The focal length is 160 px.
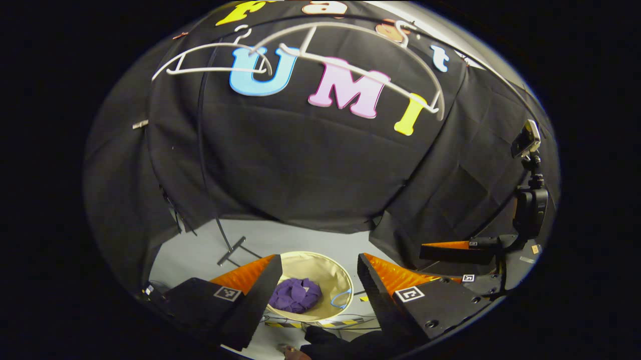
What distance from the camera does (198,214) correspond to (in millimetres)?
887

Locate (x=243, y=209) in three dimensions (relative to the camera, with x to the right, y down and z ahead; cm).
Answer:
(-52.5, 20.6, 98.8)

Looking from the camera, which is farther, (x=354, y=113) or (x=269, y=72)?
(x=354, y=113)

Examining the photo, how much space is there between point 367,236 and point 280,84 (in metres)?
1.234

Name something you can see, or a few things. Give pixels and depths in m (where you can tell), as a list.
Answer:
- round cream laundry hamper (328, 265)
- crumpled purple garment (294, 295)
- thin black rack pole (201, 148): 0.423 m

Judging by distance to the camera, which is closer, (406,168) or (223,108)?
(223,108)

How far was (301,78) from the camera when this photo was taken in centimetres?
55.7

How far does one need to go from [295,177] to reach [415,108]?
82.7 centimetres

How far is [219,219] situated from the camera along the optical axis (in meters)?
0.998

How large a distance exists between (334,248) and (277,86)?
1.112 m

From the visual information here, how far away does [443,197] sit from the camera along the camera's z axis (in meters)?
0.809

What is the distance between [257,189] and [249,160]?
0.214m

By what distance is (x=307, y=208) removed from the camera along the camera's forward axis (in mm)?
1030

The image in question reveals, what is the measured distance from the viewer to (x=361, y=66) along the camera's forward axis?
1.748ft

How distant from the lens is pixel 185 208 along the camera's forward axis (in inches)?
30.97

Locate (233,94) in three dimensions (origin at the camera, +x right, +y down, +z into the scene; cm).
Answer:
(-39.2, -45.5, 53.5)

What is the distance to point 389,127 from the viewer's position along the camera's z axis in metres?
0.758
